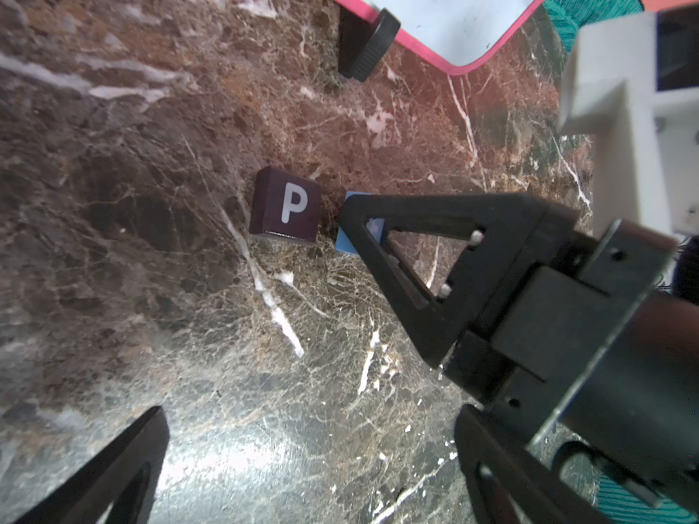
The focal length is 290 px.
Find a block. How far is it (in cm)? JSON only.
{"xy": [286, 195], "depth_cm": 13.6}
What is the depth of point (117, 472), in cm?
7.2
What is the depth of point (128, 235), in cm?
11.3
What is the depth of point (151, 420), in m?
0.088
